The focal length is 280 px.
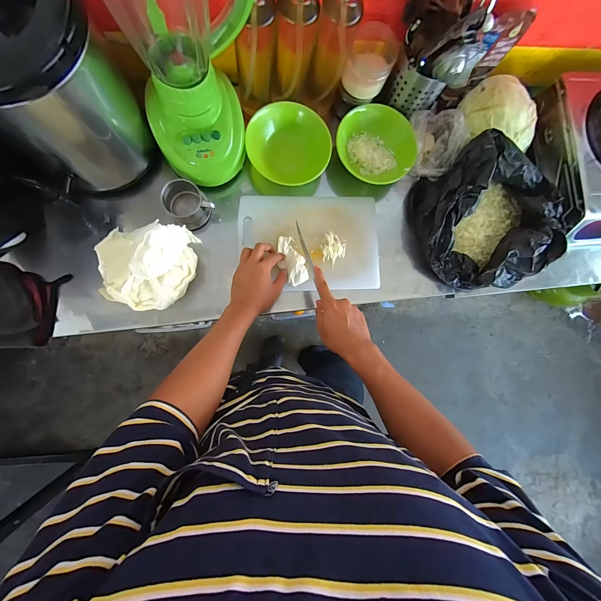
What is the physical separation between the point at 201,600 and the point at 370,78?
2.397ft

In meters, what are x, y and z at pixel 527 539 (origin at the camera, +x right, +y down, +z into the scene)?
(0.204, 0.214, 0.252)

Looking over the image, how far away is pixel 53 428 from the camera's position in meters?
1.225

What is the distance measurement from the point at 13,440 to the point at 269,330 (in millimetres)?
1213

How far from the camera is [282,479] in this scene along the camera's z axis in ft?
0.795

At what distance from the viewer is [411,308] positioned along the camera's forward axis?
4.799 ft

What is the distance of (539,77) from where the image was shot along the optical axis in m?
0.668

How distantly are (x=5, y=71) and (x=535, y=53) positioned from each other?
37.57 inches

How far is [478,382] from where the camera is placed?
1.452 metres

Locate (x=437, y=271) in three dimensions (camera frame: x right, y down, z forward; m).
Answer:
(0.303, -0.065, 0.622)

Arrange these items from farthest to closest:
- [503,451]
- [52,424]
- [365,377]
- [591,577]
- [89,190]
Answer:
[503,451] → [52,424] → [89,190] → [365,377] → [591,577]

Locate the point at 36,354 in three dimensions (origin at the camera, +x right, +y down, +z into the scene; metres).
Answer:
(-1.143, 0.232, 1.213)

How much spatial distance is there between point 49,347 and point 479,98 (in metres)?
1.715

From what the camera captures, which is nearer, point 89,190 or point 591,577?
point 591,577

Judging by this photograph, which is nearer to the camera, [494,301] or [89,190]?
[89,190]

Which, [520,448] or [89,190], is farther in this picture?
[520,448]

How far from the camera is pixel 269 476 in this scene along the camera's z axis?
24.4cm

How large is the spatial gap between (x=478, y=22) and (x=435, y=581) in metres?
0.695

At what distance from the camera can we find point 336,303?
0.491m

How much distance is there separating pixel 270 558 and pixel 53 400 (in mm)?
1528

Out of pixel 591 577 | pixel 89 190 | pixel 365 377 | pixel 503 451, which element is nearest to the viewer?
pixel 591 577

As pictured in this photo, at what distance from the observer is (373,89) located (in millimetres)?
562

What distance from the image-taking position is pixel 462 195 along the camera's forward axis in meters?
0.568
